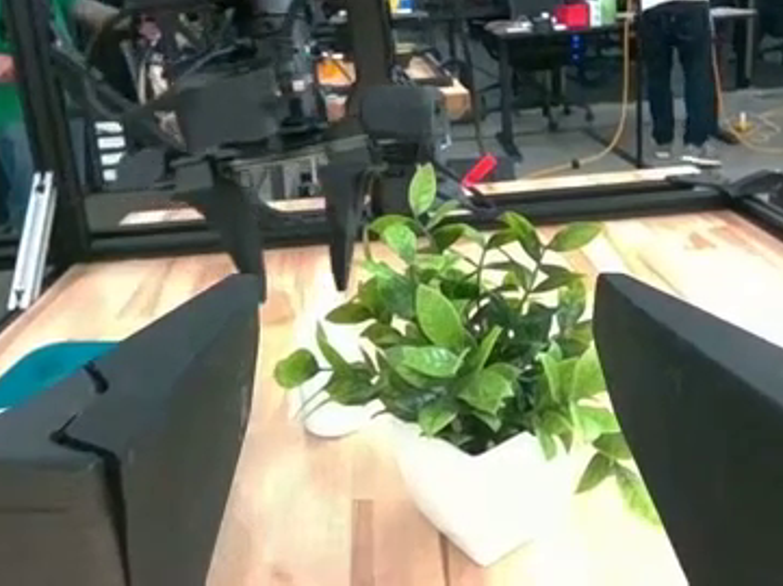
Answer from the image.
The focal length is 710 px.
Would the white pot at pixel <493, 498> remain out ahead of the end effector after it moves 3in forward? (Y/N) Y.
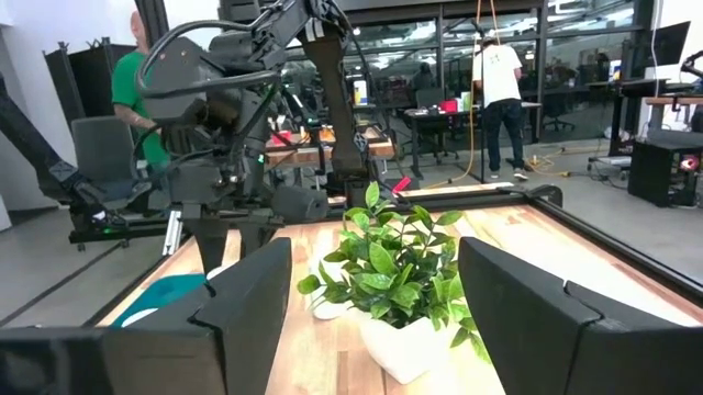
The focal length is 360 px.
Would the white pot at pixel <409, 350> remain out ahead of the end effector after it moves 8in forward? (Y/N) N.
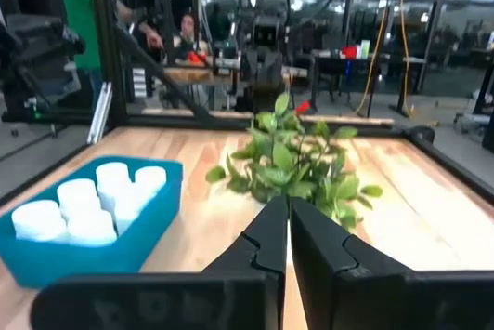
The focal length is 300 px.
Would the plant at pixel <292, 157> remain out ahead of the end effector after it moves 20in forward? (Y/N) N.
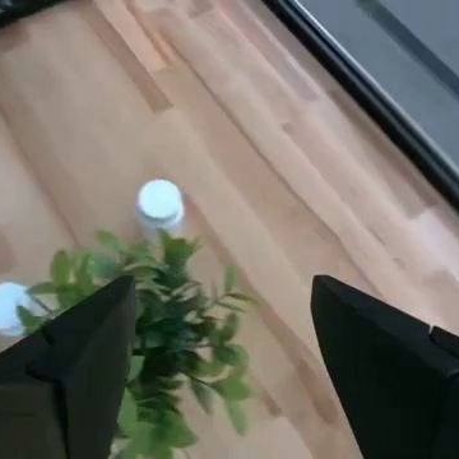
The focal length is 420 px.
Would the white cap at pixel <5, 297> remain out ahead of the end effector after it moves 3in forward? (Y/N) Y.
